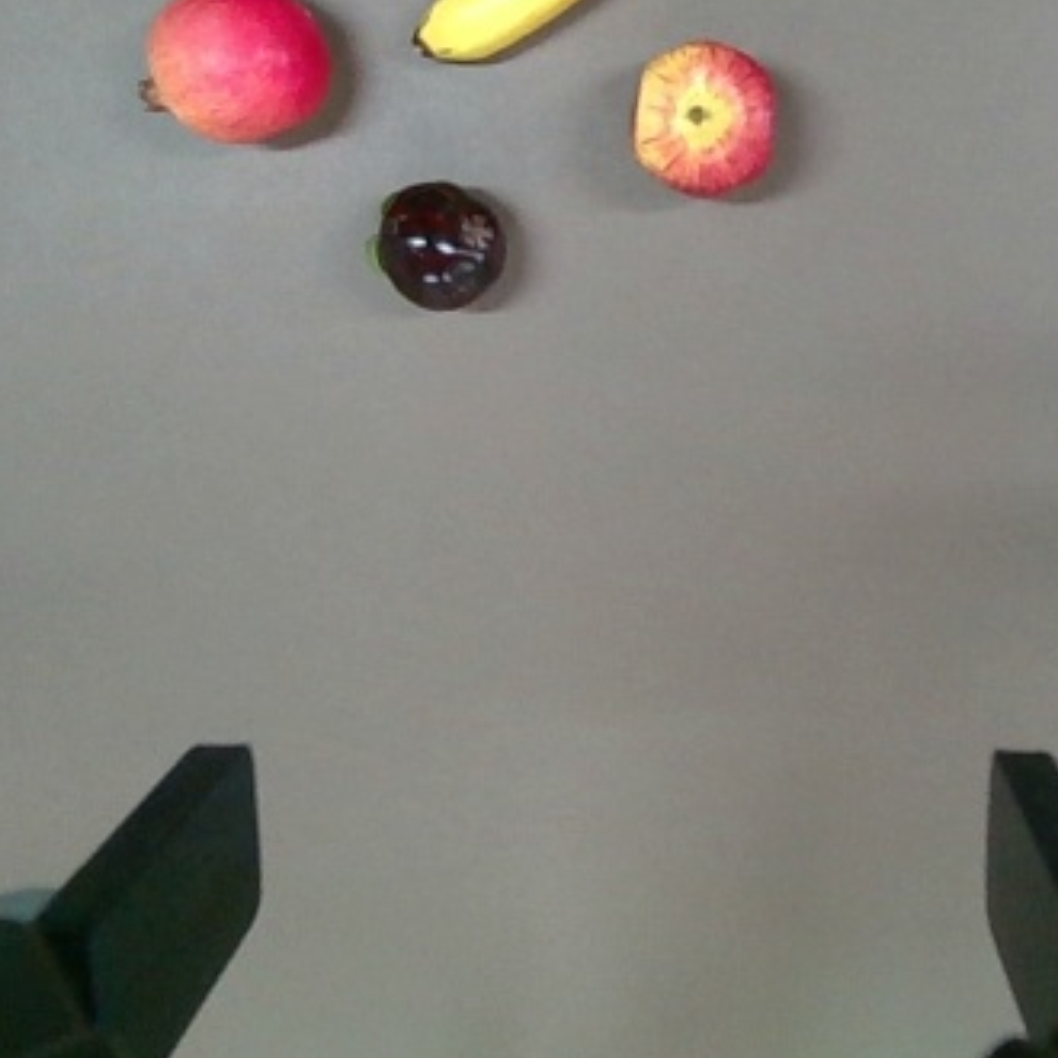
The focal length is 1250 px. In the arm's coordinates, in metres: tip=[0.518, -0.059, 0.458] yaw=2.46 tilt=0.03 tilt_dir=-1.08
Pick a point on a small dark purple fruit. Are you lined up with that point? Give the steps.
Small dark purple fruit: at (440, 248)
Where the gripper would land: (709, 398)
Gap right in the image ≈ -0.120 m
Gap up in the image ≈ 0.076 m
Image right, in the arm's axes = (cos(yaw), sin(yaw)) = (cos(2.46), sin(2.46)) = (-0.777, 0.630)
Image up, in the arm's axes = (-sin(yaw), cos(yaw)) = (-0.630, -0.777)
Move = gap right · image right + gap up · image up = -0.120 · (-0.777, 0.630) + 0.076 · (-0.630, -0.777) = (0.045, -0.135) m
Target = tip + move = (0.518, -0.059) + (0.045, -0.135) = (0.563, -0.194) m
Distance to move = √(0.045² + (-0.135)²) = 0.142 m
Lined up (within 0.02 m)? 0.142 ≥ 0.02, so no
